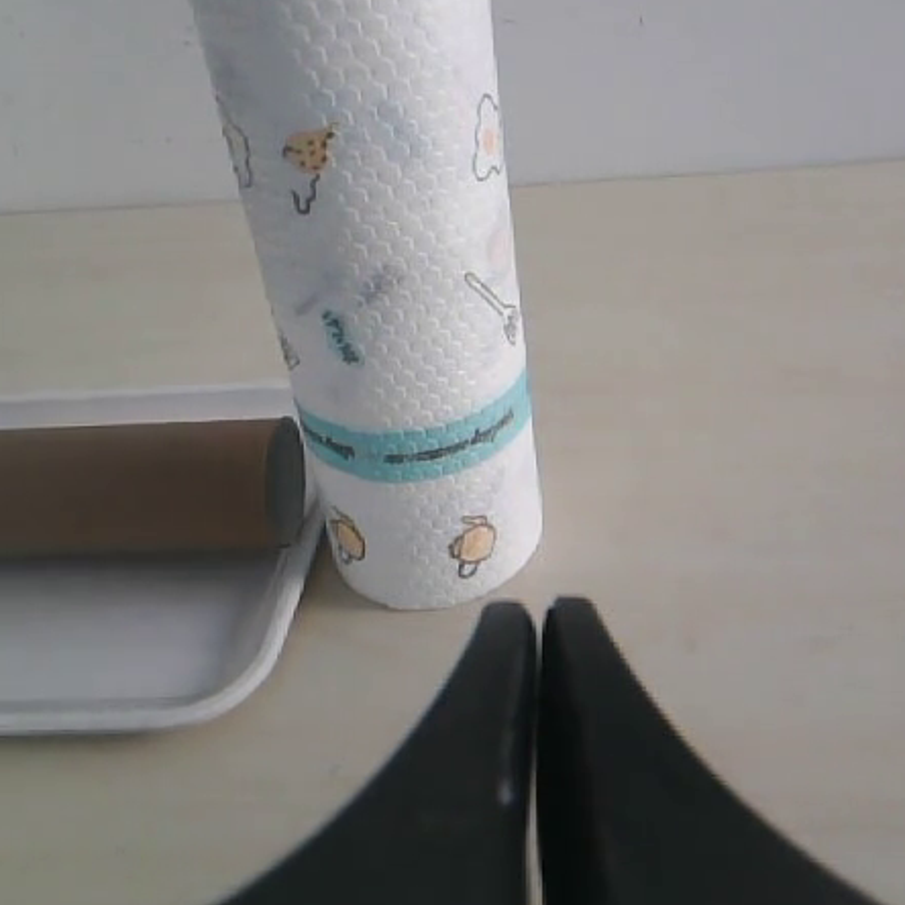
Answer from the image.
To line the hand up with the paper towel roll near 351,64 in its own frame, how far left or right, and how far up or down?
left: 4.7 centimeters / up: 6.4 centimeters
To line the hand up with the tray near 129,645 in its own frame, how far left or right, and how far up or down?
left: 14.6 centimeters / down: 13.5 centimeters
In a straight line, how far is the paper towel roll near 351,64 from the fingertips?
approx. 18.8 centimeters
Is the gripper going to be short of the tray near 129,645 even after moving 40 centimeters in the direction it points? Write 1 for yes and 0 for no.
0
